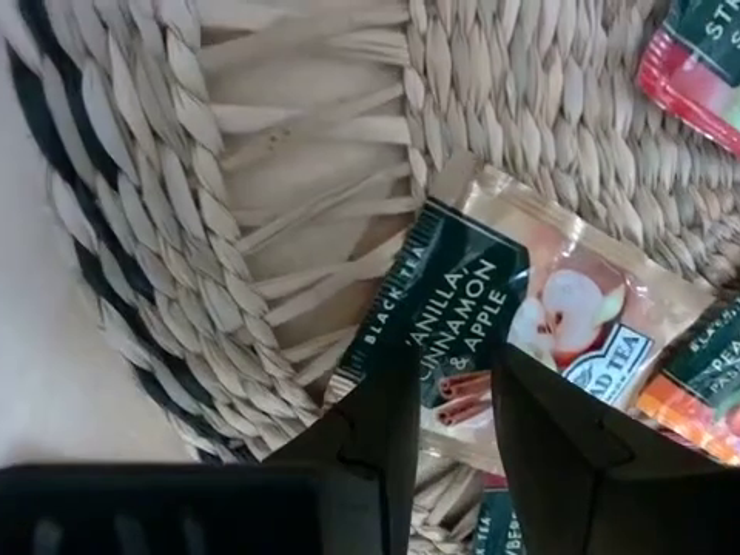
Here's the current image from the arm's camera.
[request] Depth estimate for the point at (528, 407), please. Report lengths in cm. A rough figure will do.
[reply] Looks like 8 centimetres.
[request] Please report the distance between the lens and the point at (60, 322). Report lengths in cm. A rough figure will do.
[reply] I'd estimate 10 centimetres.
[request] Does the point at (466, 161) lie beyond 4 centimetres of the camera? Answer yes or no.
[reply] yes
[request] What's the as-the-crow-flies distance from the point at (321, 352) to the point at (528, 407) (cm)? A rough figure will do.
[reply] It comes to 5 centimetres.
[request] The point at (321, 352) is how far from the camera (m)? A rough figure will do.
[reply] Estimated at 0.11 metres.
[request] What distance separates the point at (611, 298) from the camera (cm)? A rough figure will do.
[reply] 11 centimetres, roughly.
